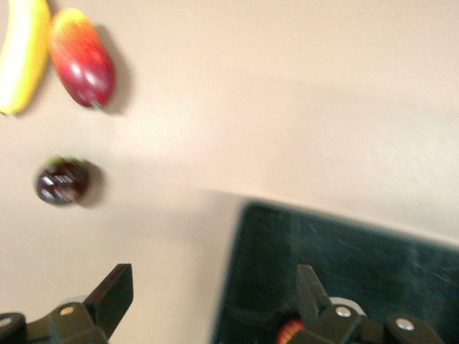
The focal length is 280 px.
Quick sanity check: is the banana closer than 16 cm to the end effector tips? Reply YES or NO.
NO
Could you estimate how far the red-and-yellow fruit at (82, 58) is from the fingertips of the gripper?
approximately 29.7 cm
In image space from the wrist cam, does the gripper go up or down toward the dark fruit at (61, 181)?
up
Find the depth of the dark fruit at (61, 181).
approximately 33.3 cm
